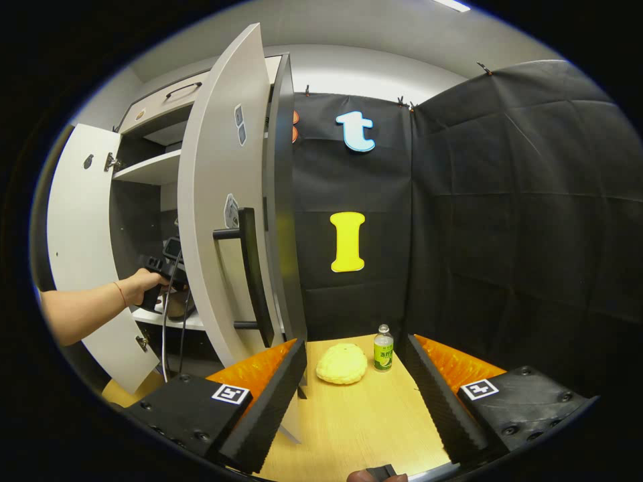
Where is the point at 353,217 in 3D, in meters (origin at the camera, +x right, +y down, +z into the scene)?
(0.157, -0.135, 1.053)

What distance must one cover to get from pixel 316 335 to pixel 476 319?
80.6cm

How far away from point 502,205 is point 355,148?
29.82 inches

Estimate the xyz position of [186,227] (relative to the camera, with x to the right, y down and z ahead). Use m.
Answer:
(-0.104, -0.012, 0.140)

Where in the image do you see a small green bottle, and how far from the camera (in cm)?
(382, 348), 62.4 cm

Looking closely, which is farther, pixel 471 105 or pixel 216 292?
pixel 471 105

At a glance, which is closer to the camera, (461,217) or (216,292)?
(216,292)

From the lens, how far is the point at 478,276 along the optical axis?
0.669 metres

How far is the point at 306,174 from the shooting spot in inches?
38.57

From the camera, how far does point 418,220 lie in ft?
3.447

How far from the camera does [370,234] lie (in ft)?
3.545

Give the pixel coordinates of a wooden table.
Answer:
(355, 428)

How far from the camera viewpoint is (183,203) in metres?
0.137

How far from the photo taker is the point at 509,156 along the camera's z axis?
463 millimetres

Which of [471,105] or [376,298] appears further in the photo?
[376,298]

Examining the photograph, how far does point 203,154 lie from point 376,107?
49.04 inches

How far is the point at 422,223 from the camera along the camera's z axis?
1.014m

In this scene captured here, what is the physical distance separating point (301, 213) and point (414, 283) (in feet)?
2.460

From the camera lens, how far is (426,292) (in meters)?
1.000
